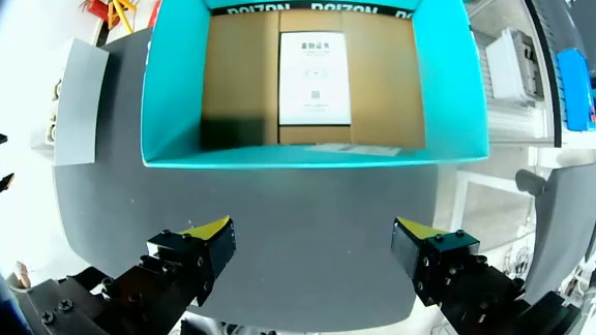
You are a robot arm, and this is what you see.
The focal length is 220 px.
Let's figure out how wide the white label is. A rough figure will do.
11 centimeters

